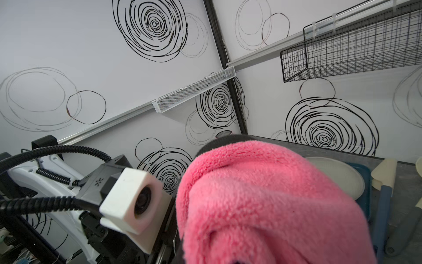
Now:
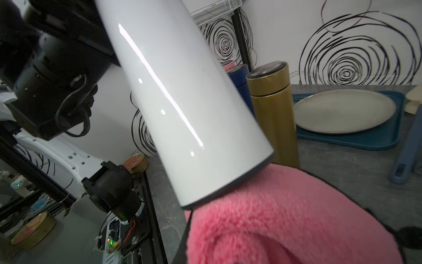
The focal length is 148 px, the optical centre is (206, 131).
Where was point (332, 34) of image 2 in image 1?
[309, 108]
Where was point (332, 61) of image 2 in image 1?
[311, 127]
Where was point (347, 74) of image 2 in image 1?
[325, 139]
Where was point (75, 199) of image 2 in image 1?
[65, 261]
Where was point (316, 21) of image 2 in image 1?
[296, 96]
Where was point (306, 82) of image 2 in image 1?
[292, 140]
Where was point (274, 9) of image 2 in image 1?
[262, 81]
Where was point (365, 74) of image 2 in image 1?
[339, 142]
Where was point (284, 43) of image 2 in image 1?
[272, 106]
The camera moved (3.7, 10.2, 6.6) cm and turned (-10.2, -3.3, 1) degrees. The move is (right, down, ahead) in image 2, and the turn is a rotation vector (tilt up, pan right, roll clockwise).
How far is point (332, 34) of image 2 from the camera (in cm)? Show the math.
Same point in image 1: (309, 108)
Lens distortion: small, but non-square pixels can throw off triangulation
Estimated depth ≈ 50.4 cm
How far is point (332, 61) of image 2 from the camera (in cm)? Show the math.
Same point in image 1: (311, 127)
Lens distortion: small, but non-square pixels can throw off triangulation
Estimated depth ≈ 53.8 cm
